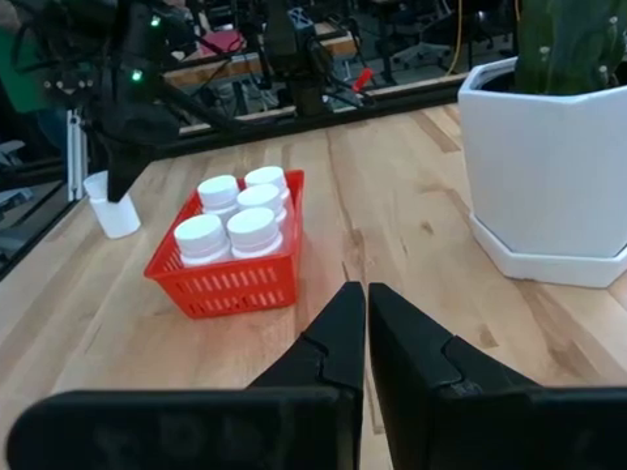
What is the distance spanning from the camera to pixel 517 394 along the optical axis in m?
0.040

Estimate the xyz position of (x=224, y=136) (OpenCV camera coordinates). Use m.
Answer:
(-0.151, -0.168, 0.730)

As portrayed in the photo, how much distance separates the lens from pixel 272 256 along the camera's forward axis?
300mm

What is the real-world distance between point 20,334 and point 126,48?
10.72 inches

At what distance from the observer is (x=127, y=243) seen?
0.490 metres

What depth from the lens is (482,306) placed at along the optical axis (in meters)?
0.295

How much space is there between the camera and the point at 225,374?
29.3 centimetres

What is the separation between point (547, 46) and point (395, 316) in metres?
0.242

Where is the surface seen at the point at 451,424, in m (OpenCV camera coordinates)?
(0.018, 0.025, 0.054)

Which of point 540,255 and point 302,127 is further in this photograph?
point 302,127

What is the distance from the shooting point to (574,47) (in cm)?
24.0

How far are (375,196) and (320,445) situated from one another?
443 mm

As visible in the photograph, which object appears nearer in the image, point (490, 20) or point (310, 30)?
point (310, 30)

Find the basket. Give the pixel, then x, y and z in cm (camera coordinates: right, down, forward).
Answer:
(231, 282), at (-5.9, 3.5, 31.5)

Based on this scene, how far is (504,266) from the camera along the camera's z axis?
1.026ft

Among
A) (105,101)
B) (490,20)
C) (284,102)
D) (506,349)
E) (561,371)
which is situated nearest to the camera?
(561,371)

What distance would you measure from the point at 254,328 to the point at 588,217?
0.245 meters

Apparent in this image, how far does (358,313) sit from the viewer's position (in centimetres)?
8.4
